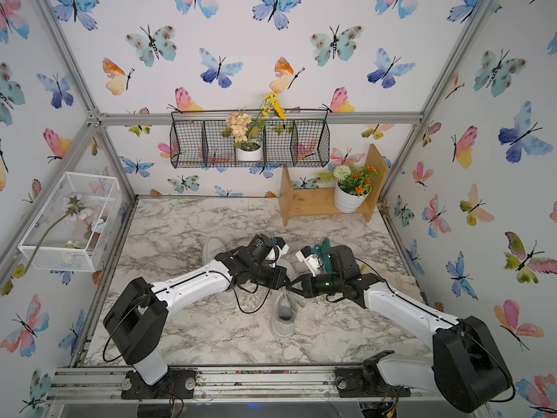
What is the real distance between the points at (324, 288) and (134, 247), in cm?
74.7
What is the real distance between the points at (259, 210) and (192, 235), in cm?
31.9
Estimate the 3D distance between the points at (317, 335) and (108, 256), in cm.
86.3
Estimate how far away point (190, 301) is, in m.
0.525
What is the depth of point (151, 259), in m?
1.026
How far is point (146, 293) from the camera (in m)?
0.478
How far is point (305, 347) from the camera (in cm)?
82.2
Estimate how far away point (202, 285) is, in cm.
54.1
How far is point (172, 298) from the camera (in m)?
0.476
